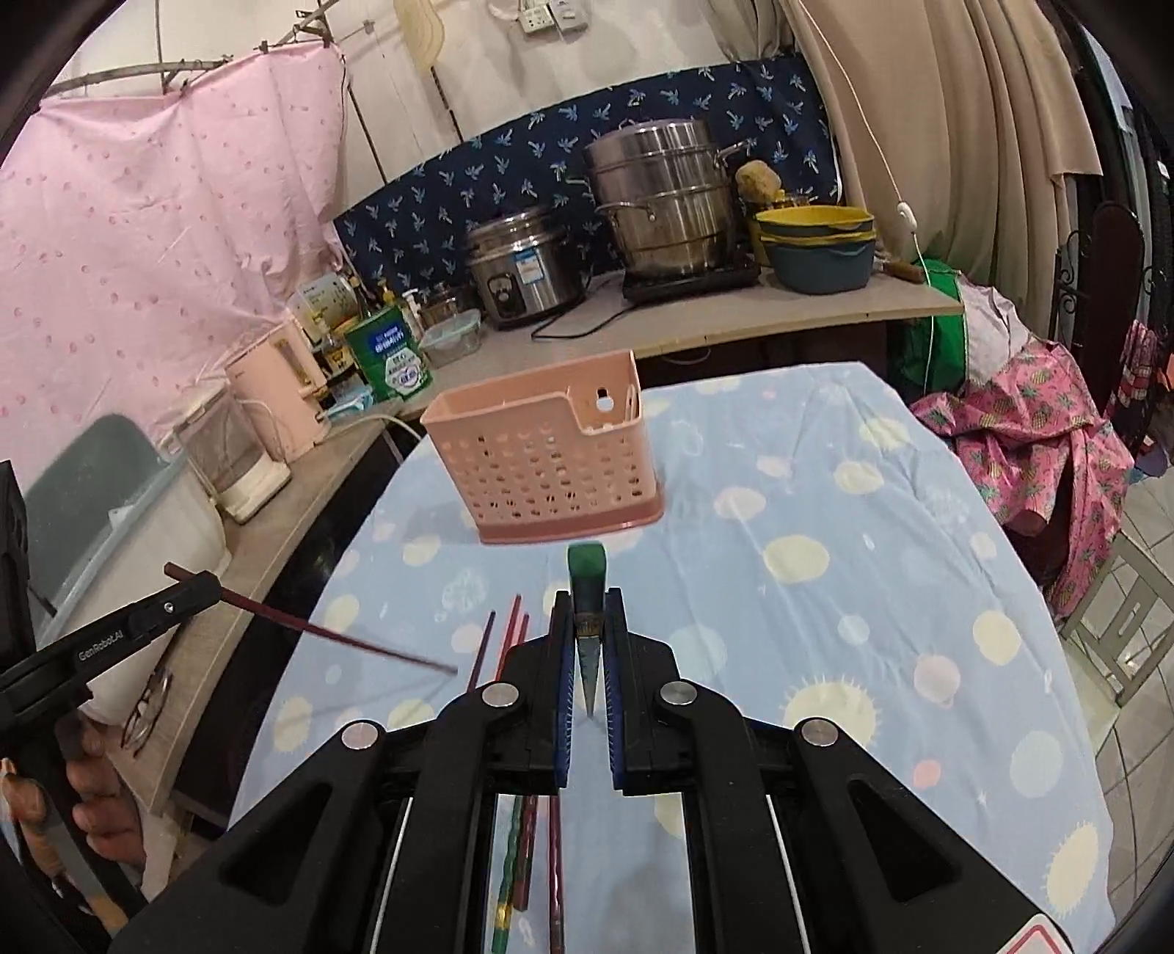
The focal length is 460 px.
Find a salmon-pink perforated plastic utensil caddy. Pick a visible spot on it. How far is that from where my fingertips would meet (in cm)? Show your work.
Where the fingertips would meet: pixel (593, 618), depth ~ 12.9 cm
Salmon-pink perforated plastic utensil caddy: pixel (548, 455), depth ~ 37.0 cm
Ahead = object depth - fingertip depth = 37.0 - 12.9 = 24.1 cm
Right of the fingertips ~ -3.5 cm
Down from the fingertips ~ -6.7 cm
Straight-line distance = sqrt(ahead**2 + right**2 + down**2) = sqrt(24.1**2 + (-3.5)**2 + (-6.7)**2) = 25.3 cm
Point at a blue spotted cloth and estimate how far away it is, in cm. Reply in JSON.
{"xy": [825, 564], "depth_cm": 31.0}
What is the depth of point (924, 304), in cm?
56.8
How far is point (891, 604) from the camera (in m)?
0.265
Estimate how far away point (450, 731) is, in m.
0.062
